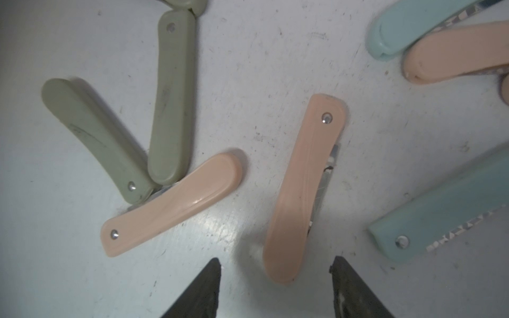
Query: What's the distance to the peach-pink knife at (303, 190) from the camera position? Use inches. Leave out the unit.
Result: 3.8
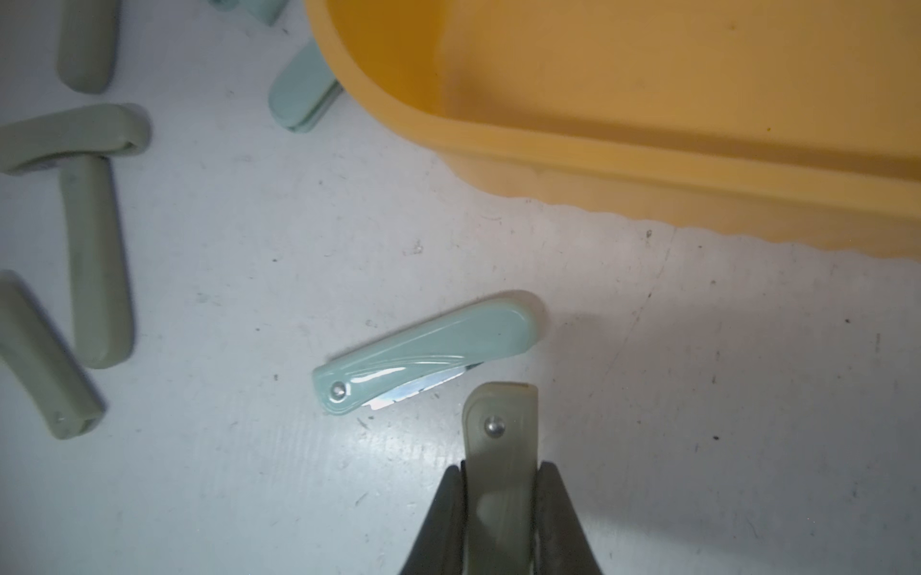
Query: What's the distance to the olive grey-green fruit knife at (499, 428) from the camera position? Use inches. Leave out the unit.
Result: 3.2
